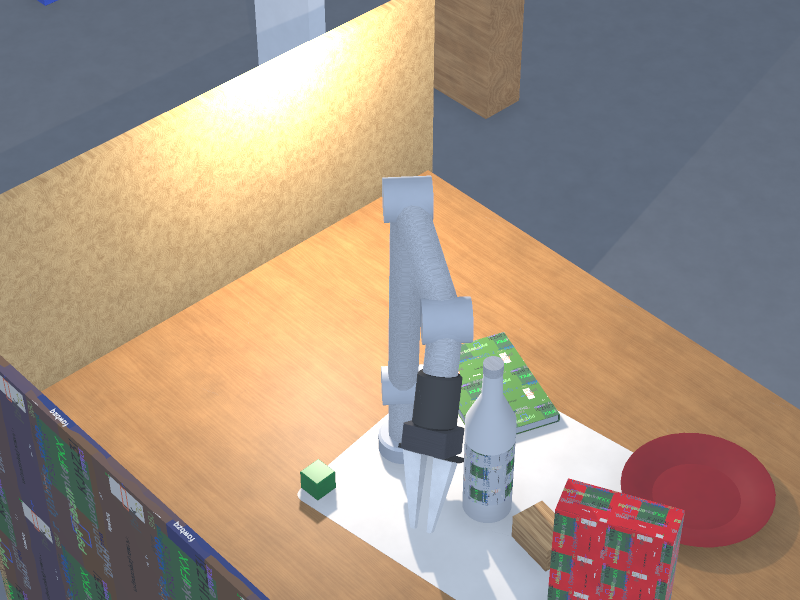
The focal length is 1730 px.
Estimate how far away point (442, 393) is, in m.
2.232
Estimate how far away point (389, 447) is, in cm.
272.2
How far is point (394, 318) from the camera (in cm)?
249.7
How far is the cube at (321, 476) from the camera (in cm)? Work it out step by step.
Actual size: about 5.3 cm
Endpoints: (304, 489), (331, 469)
Size in pixels = sqrt((331 - 304)^2 + (489 - 469)^2) = 34 px
Distance = focal length * actual size / size in pixels = 1730 * 5.3 / 34 = 269.7 cm
